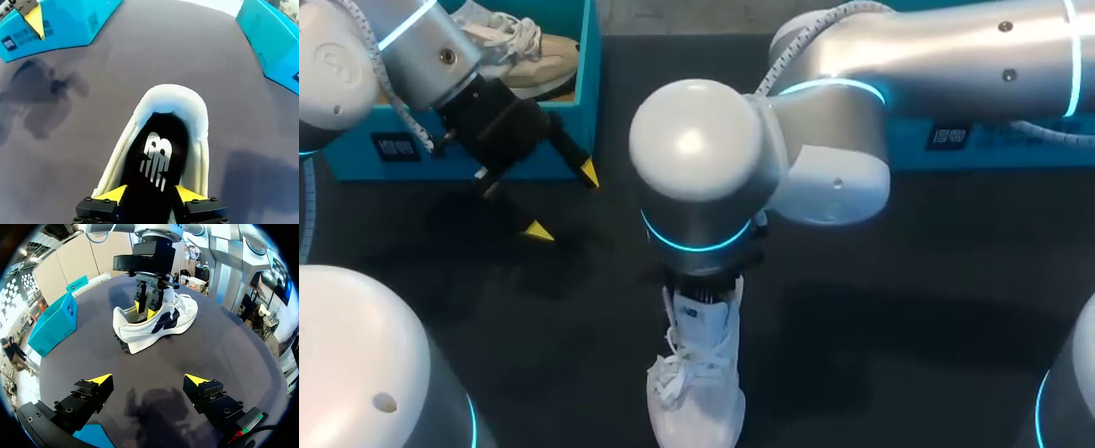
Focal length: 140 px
real distance the spot at column 226, row 48 to the spot at column 113, row 98: 11.2 inches.
the spot at column 113, row 98 depth: 8.5 inches.
the spot at column 211, row 201 depth estimate: 2.8 inches.
the spot at column 176, row 34 depth: 11.6 inches.
the spot at column 90, row 83 vs the spot at column 92, row 180 nearer camera: The spot at column 92, row 180.
distance camera to the spot at column 226, row 48: 11.4 inches.
the spot at column 50, row 128 to the spot at column 92, row 180 straight line: 4.3 inches.
the spot at column 50, row 128 z-depth: 7.6 inches.
